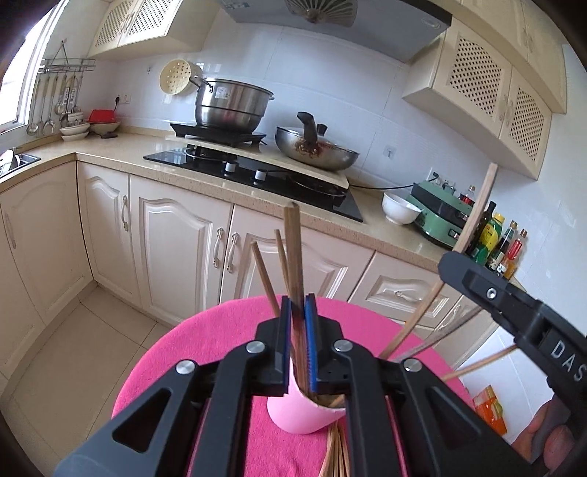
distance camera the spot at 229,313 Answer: 33.3 centimetres.
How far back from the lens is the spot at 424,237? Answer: 73.3 centimetres.
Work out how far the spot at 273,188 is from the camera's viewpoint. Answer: 64.1 centimetres.
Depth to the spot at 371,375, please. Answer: 6.2 centimetres.
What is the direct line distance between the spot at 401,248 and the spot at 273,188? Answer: 40.1 centimetres.
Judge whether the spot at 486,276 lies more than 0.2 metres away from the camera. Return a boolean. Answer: False
